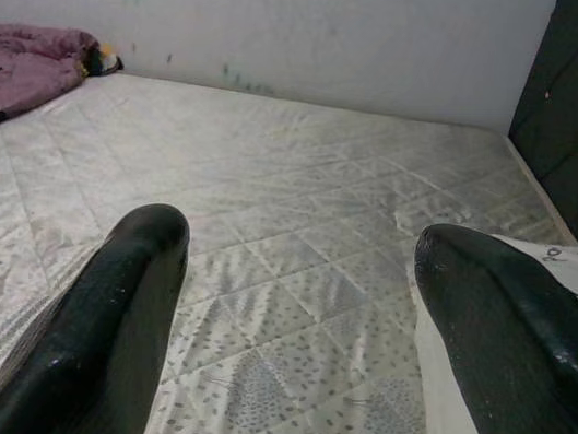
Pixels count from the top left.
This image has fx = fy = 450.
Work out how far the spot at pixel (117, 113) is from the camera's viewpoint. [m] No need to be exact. The depth of the spot at pixel (117, 113) is 1.10 metres.
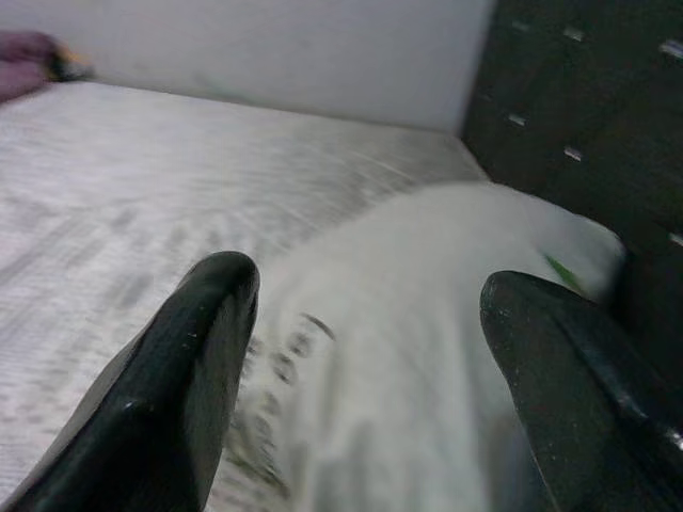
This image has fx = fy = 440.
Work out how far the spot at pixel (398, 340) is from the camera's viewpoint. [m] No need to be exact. The depth of the spot at pixel (398, 340) is 0.32 metres.
